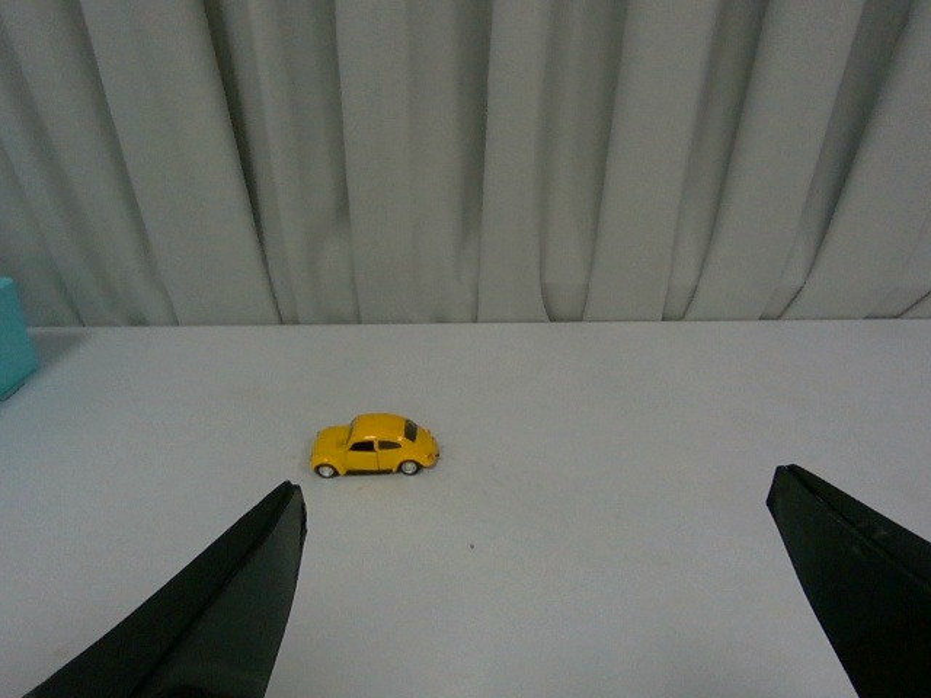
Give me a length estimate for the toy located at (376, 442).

9.4 centimeters.

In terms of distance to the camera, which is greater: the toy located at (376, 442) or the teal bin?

The teal bin.

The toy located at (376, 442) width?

4.4 centimeters.

